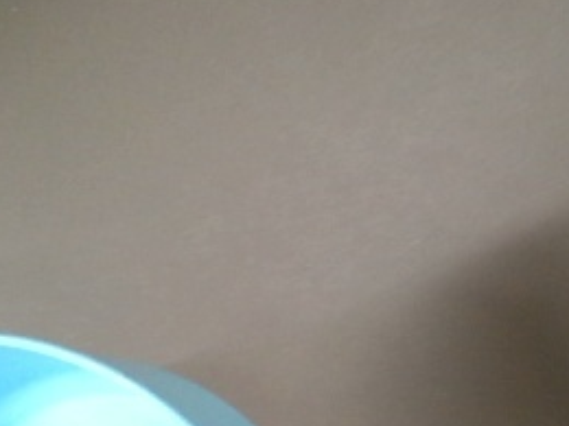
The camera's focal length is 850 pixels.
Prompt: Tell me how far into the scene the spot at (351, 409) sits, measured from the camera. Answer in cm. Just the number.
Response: 34.4

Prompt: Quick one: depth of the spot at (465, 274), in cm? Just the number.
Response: 31.8

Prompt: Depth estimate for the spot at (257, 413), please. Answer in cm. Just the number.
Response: 36.4

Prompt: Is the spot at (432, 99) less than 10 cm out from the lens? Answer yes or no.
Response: No

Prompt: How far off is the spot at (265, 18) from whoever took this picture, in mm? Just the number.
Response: 345

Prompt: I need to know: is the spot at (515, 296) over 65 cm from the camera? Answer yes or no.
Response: No

